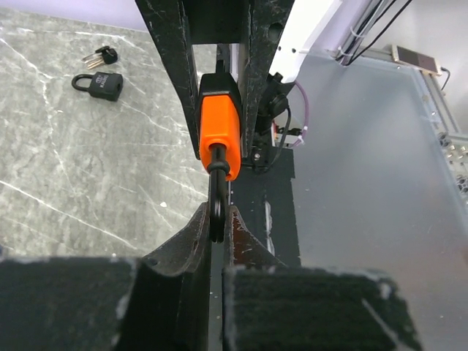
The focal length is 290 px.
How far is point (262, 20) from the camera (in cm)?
12.8
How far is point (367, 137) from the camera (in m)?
0.630
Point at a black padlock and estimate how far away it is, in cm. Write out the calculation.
Pixel: (106, 85)
Opposite edges: (73, 78), (121, 88)
Span in pixels = sqrt((121 - 73)**2 + (88 - 78)**2) = 49 px
Actual span ~ 9.6 cm
Depth = focal length * actual span / span in pixels = 290 * 9.6 / 49 = 56.8 cm
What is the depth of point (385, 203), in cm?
55.4
